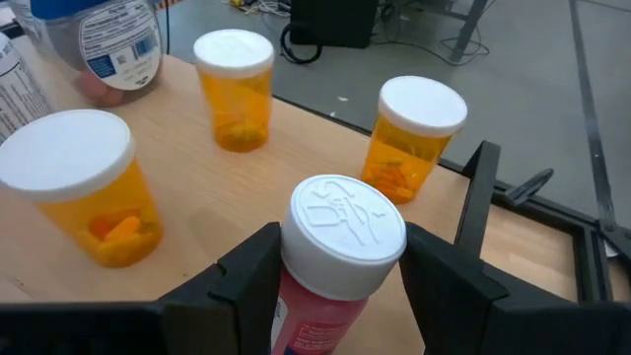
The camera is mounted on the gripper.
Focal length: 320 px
Q: Give the straight-line distance between the orange bottles at <414, 122> and the tool tip. No need to be exact. Use a full sentence.
A: The orange bottles at <414, 122> lie roughly 3 inches from the fingertips.
Q: How should the TCP move vertically in its camera image, up or down, to point straight at the white cap at <345, 222>? Use a full sentence.
A: In the wrist camera frame, the gripper points at the white cap at <345, 222> by going up.
